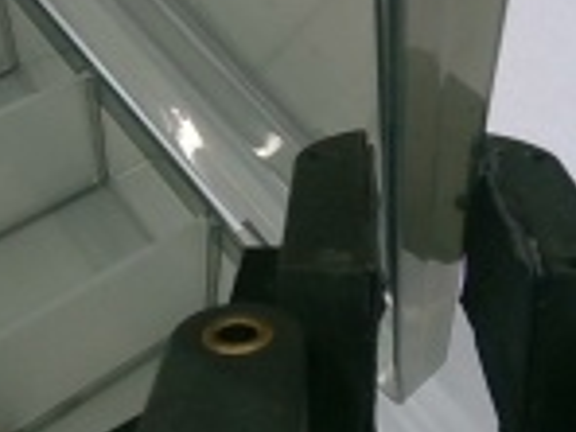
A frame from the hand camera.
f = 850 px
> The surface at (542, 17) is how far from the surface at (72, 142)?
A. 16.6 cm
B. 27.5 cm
A.
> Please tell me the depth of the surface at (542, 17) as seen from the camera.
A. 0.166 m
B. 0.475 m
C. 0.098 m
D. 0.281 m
D.
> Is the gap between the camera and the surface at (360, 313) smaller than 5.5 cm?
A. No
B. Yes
A.
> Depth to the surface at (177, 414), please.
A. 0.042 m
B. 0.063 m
B.
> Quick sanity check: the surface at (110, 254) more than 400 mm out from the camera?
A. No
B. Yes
A.
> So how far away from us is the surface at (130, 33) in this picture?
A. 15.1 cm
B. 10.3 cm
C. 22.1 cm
C.
